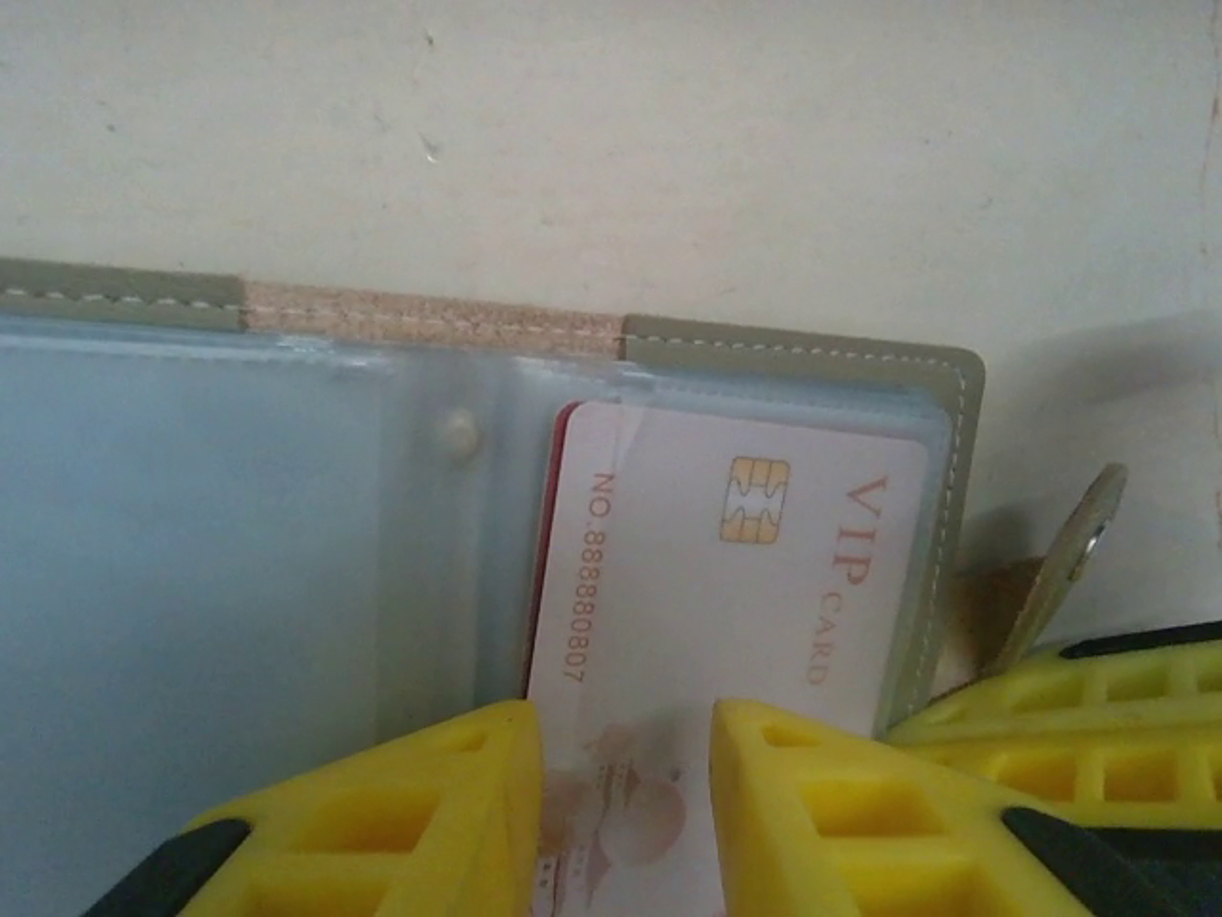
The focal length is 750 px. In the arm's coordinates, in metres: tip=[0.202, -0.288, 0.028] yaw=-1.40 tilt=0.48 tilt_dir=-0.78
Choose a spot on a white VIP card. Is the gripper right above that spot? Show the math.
White VIP card: pixel (764, 554)
Where the gripper would land: (608, 717)
Gap right in the image ≈ 0.021 m
Gap up in the image ≈ 0.021 m
Image right, in the arm's axes = (cos(yaw), sin(yaw)) = (cos(-1.40), sin(-1.40)) = (0.170, -0.985)
Image up, in the arm's axes = (-sin(yaw), cos(yaw)) = (0.985, 0.170)
Move = gap right * image right + gap up * image up = 0.021 * (0.170, -0.985) + 0.021 * (0.985, 0.170) = (0.024, -0.017) m
Goal = tip + move = (0.202, -0.288) + (0.024, -0.017) = (0.226, -0.305) m
Distance to move = sqrt(0.024^2 + (-0.017)^2) = 0.029 m
Lined up (within 0.02 m)? 0.029 >= 0.02, so no
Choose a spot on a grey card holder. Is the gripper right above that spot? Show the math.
Grey card holder: pixel (804, 339)
Where the gripper would land: (608, 717)
Gap right in the image ≈ 0.032 m
Gap up in the image ≈ 0.048 m
Image right, in the arm's axes = (cos(yaw), sin(yaw)) = (cos(-1.40), sin(-1.40)) = (0.170, -0.985)
Image up, in the arm's axes = (-sin(yaw), cos(yaw)) = (0.985, 0.170)
Move = gap right * image right + gap up * image up = 0.032 * (0.170, -0.985) + 0.048 * (0.985, 0.170) = (0.053, -0.023) m
Goal = tip + move = (0.202, -0.288) + (0.053, -0.023) = (0.255, -0.311) m
Distance to move = sqrt(0.053^2 + (-0.023)^2) = 0.058 m
Lined up (within 0.02 m)? 0.058 >= 0.02, so no
